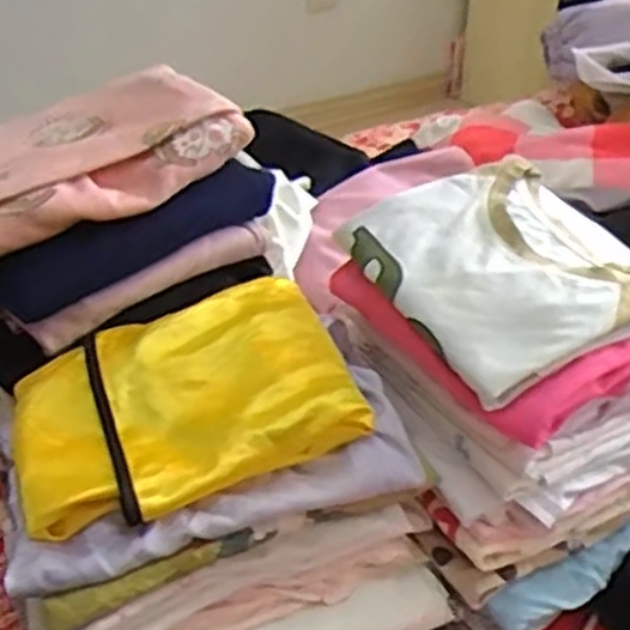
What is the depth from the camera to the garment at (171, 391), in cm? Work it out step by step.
Opposite edges: (16, 473), (339, 350)
Real size across the line of sight ≈ 23.9 cm
Size in pixels = √((339 − 16)² + (473 − 350)²) = 346 px
Focal length ≈ 900 px
Distance from the camera = focal length × real size ÷ size in pixels = 900 × 23.9 ÷ 346 = 62.2 cm
